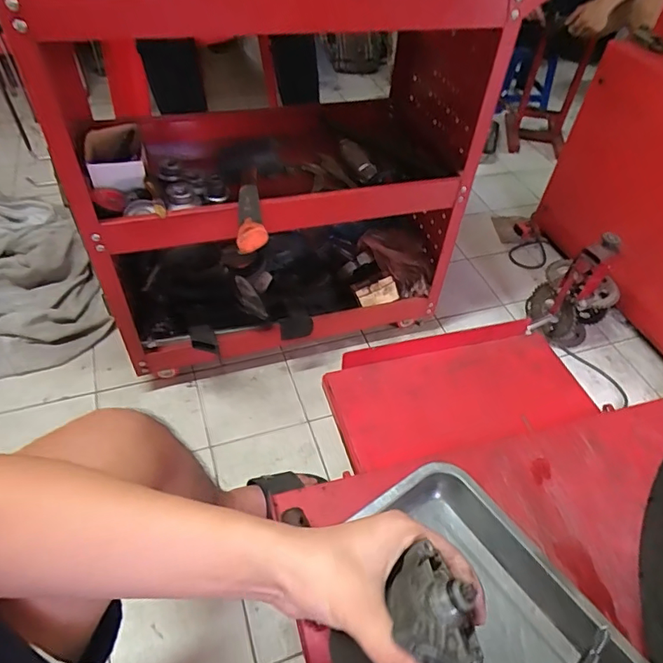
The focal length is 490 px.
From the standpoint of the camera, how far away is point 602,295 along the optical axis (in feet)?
3.603

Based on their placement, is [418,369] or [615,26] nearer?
[418,369]

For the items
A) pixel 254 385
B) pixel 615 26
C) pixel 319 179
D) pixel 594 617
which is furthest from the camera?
pixel 615 26

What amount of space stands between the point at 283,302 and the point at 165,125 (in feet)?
1.391

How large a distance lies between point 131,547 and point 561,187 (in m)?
1.446

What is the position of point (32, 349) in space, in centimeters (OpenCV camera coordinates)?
(-63.4, 4.2, 108.3)

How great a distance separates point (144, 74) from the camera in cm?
194.7

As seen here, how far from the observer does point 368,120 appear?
1.190 meters

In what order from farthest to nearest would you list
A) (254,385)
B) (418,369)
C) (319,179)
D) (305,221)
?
(254,385), (319,179), (305,221), (418,369)

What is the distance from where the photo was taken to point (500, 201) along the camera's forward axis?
1649 millimetres

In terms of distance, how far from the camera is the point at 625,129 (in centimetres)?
119.9

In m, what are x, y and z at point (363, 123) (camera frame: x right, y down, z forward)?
(0.079, -0.485, 1.191)

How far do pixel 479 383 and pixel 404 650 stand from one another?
47.4 cm

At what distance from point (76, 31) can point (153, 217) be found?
0.255 m

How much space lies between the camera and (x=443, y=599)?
0.913 feet

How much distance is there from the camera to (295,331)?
3.350 feet

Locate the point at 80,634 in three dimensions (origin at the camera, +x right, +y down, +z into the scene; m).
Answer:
(-0.198, 0.240, 0.385)

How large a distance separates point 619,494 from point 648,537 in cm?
13.6

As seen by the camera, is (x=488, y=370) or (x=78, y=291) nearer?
(x=488, y=370)

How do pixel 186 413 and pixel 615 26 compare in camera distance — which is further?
pixel 615 26

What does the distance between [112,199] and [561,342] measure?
101.1cm

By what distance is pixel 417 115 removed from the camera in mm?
1065

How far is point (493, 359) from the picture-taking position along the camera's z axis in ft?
2.401
